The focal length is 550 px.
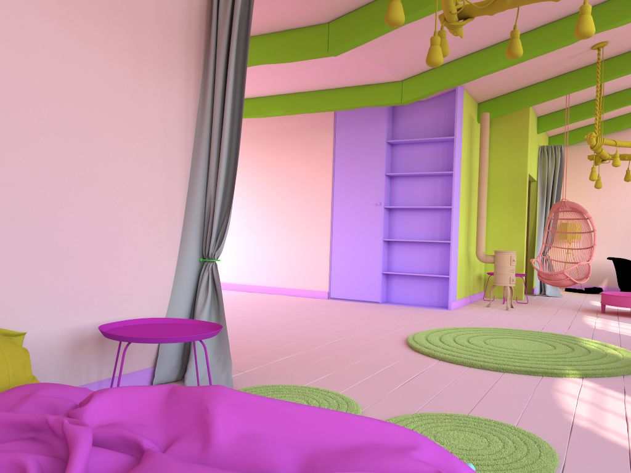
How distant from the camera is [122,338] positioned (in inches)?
96.9

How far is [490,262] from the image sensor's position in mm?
7859

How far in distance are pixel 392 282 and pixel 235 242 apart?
9.01ft

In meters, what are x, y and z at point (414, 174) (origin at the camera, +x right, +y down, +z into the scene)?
(1.39, -0.96, 7.70)

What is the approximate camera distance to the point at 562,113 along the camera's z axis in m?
9.69

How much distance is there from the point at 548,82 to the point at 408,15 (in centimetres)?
413

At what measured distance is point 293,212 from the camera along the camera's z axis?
8557 millimetres

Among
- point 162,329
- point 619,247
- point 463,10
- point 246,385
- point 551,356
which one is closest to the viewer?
point 162,329

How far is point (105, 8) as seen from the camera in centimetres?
291

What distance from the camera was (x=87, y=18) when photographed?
282 centimetres

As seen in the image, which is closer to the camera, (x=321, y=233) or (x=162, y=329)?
(x=162, y=329)

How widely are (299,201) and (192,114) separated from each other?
16.4 feet

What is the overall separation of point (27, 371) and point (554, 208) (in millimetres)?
8033

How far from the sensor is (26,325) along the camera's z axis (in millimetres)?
2574

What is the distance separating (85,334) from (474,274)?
268 inches

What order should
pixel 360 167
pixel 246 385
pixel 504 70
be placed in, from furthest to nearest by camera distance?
pixel 360 167, pixel 504 70, pixel 246 385

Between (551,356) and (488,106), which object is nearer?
(551,356)

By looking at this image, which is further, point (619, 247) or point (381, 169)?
point (619, 247)

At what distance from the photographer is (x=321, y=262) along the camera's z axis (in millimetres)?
8306

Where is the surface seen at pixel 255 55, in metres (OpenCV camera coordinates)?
(-0.60, -1.89, 5.49)

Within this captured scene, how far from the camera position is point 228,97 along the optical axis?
3.44 meters

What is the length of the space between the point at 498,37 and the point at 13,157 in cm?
541

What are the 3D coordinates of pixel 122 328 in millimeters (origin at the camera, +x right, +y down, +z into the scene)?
(-987, 438, 2792)
